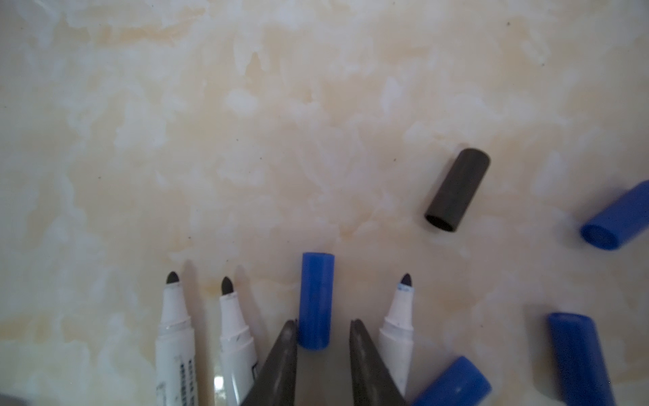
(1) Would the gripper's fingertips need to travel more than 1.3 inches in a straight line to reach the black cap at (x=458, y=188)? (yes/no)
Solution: Yes
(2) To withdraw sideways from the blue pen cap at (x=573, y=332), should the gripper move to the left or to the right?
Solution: Left
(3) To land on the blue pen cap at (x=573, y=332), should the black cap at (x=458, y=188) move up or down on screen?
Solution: Down
